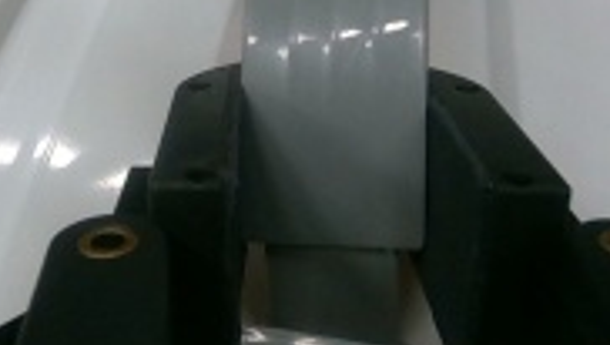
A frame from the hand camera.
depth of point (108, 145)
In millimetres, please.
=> 137 mm
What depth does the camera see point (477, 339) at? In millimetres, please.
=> 83 mm
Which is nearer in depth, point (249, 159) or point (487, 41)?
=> Point (249, 159)
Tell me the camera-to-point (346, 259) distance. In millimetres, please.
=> 101 mm
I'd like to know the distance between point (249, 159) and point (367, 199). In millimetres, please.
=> 17 mm
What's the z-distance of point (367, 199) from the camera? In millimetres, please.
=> 98 mm
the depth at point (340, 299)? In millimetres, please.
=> 102 mm
